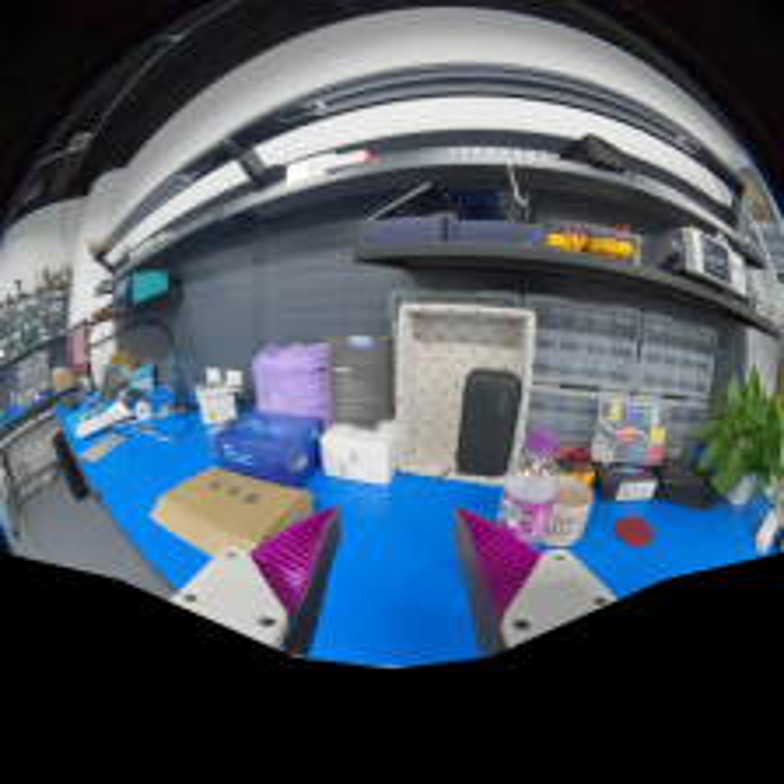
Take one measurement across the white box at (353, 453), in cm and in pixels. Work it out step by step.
Real span ≈ 15.5 cm
Edge pixels: (323, 453), (397, 453)
Span in the image = 397 − 323 = 74 px
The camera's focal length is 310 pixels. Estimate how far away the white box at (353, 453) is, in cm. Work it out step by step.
Distance from the camera = focal length × real span ÷ span in the image = 310 × 15.5 ÷ 74 = 64.9 cm
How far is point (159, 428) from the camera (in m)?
0.830
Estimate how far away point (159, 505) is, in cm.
38.1
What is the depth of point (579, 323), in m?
0.532
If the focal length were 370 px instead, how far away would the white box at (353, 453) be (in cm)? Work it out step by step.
Distance from the camera = focal length × real span ÷ span in the image = 370 × 15.5 ÷ 74 = 77.5 cm
